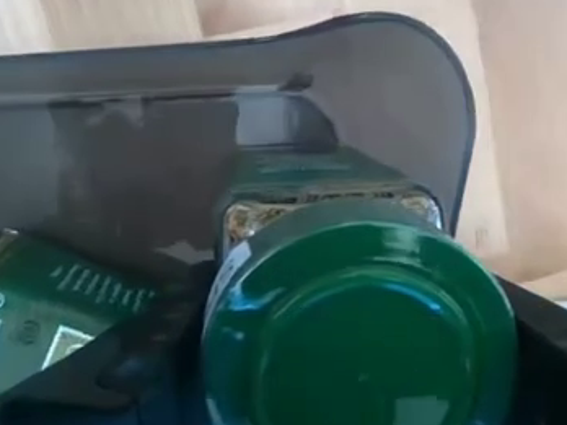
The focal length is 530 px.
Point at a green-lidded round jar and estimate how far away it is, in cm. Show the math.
Location: (357, 355)
Opposite edges: (202, 341), (515, 341)
Size in the image = 515 - 202 = 313 px
True size ~ 4.4 cm
Depth = focal length * true size / size in the image = 530 * 4.4 / 313 = 7.5 cm
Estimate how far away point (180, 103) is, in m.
0.169
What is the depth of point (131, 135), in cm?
16.8
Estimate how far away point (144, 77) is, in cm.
16.6
